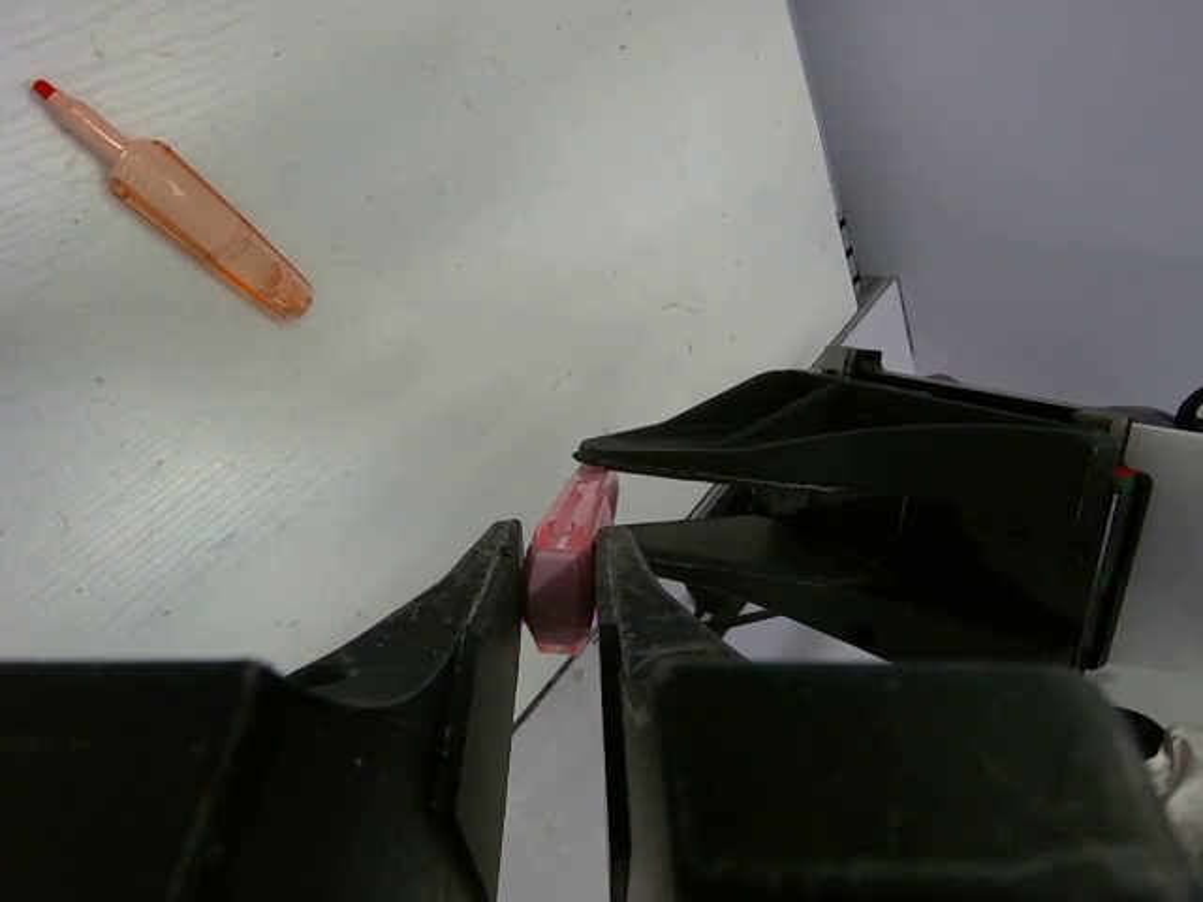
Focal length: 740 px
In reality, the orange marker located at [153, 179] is 2.5 cm wide.
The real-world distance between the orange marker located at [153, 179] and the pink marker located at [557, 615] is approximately 25.4 cm.
